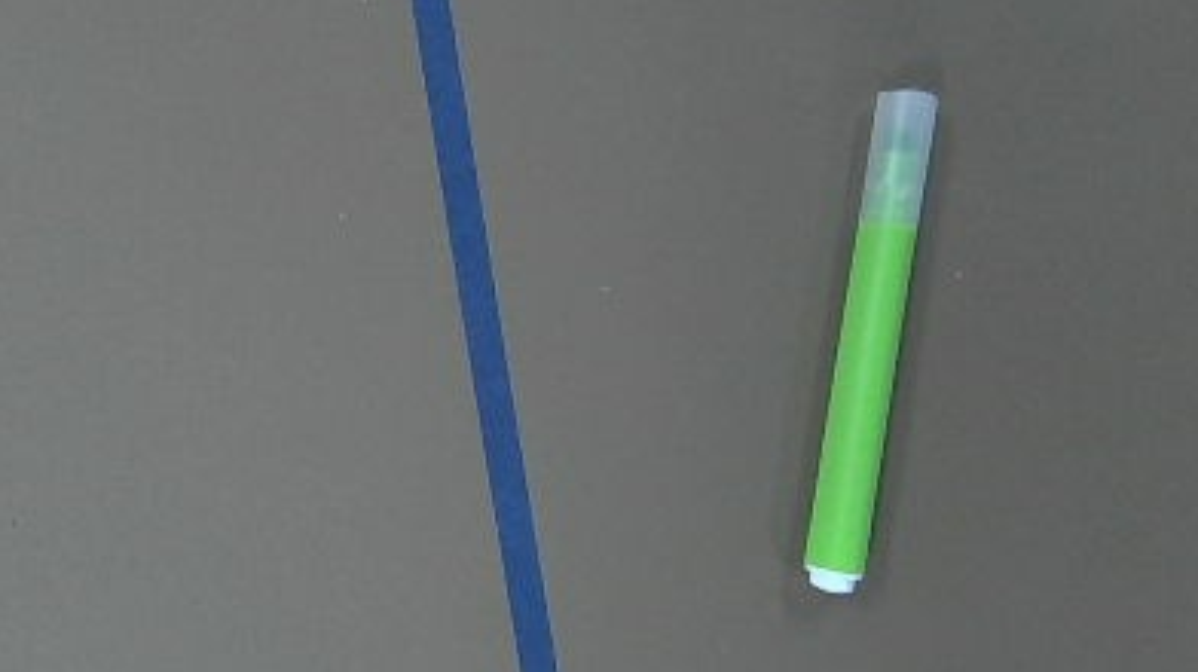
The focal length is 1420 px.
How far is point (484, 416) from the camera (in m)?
0.388
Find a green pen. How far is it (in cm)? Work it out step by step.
Location: (863, 352)
Edges: (829, 594), (910, 90)
Apparent size = sqrt((910 - 829)^2 + (594 - 90)^2) = 510 px
Real size ≈ 13.5 cm
Depth = focal length * real size / apparent size = 1420 * 13.5 / 510 = 37.6 cm
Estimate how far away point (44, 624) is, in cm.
39.0
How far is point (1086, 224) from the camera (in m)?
0.387
